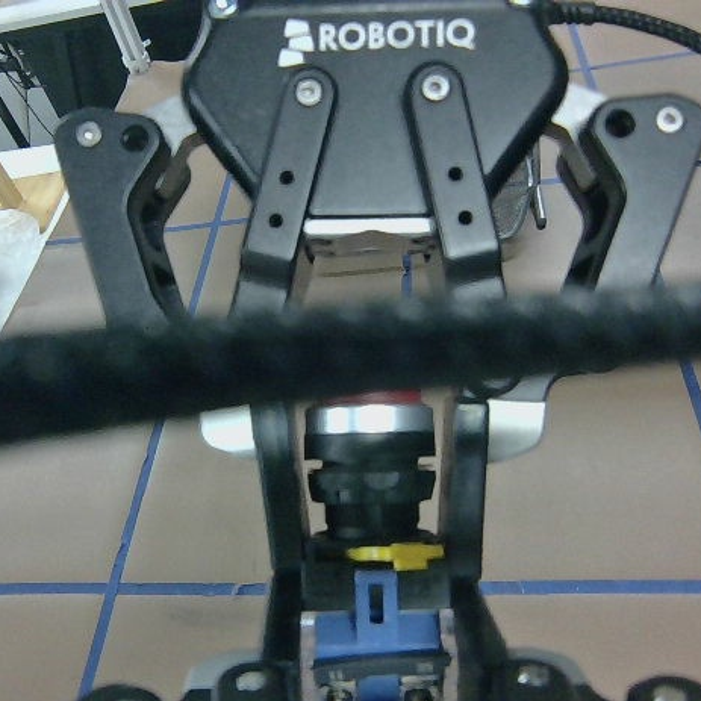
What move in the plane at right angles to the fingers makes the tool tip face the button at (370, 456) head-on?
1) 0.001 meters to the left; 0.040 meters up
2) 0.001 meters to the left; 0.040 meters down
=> 1
